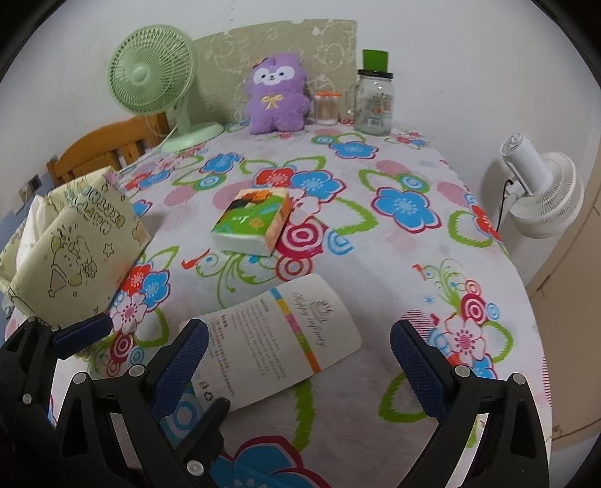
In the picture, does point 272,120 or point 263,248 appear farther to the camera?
point 272,120

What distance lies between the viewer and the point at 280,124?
421 mm

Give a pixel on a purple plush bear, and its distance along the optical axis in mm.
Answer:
(276,98), 390 mm

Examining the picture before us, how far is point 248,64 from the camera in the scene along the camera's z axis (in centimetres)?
42.4

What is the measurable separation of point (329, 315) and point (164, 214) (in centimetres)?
23.6

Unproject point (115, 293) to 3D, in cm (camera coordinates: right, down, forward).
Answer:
(-17.7, 3.5, 16.9)

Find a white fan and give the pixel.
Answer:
(541, 195)

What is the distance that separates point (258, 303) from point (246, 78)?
588mm

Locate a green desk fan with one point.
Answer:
(152,71)

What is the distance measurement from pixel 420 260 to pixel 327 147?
0.869ft

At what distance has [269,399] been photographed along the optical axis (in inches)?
4.58

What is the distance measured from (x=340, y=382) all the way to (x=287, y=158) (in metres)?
0.309

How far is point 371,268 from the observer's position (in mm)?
179

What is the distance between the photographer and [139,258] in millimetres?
205

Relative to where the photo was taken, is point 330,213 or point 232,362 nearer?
point 232,362

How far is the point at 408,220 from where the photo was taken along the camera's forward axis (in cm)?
21.7

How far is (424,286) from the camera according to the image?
0.533 ft

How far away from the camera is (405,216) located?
0.222 metres

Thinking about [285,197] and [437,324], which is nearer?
[437,324]

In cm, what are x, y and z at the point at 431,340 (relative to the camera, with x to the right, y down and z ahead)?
(9.0, 5.7, 13.2)
